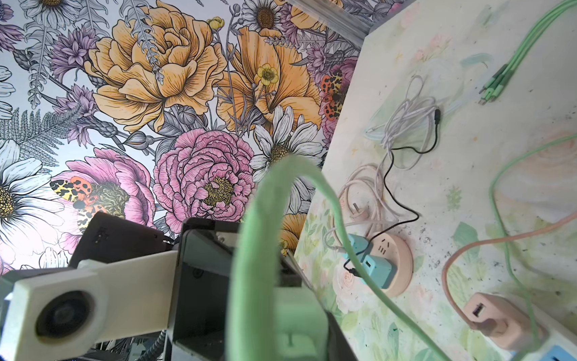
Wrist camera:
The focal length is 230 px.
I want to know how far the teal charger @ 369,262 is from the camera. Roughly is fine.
I'd say 34 cm.

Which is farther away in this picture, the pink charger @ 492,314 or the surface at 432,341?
It's the surface at 432,341.

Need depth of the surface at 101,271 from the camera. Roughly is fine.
The surface at 101,271 sits about 12 cm away.

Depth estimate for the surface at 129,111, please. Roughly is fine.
The depth is 63 cm.

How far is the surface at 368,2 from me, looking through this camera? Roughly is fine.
Roughly 68 cm.

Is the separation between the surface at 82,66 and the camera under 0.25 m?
no

